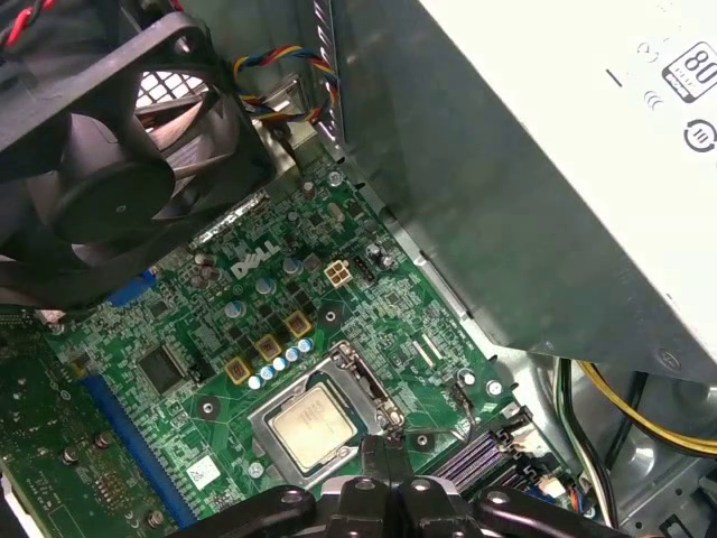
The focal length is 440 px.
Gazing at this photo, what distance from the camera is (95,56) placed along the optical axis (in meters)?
0.089

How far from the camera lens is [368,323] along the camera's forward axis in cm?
22.2

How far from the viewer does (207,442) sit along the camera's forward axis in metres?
0.216

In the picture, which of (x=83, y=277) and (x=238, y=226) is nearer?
(x=83, y=277)

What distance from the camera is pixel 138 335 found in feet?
0.729

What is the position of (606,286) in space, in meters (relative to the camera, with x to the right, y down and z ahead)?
(0.055, 0.003, 0.097)

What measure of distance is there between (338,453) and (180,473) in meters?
0.078

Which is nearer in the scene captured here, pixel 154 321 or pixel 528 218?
pixel 528 218

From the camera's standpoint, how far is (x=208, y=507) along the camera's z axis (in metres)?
0.212

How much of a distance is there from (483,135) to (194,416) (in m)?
0.190

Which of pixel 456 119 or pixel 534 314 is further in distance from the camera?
pixel 534 314

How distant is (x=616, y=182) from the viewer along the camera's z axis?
0.277ft

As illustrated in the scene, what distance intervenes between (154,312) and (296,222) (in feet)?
0.277

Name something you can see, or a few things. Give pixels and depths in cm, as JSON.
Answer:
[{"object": "large grey power supply box", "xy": [538, 168], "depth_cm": 9.1}, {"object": "cpu", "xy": [308, 428], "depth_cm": 21.2}, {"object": "green motherboard", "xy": [214, 325], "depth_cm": 22.3}, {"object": "black fan", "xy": [102, 191], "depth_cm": 11.9}]

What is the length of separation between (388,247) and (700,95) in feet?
0.494

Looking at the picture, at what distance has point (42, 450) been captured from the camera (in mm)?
161

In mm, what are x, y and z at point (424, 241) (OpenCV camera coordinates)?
(32, -16, 222)

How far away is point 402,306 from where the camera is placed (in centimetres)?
22.4
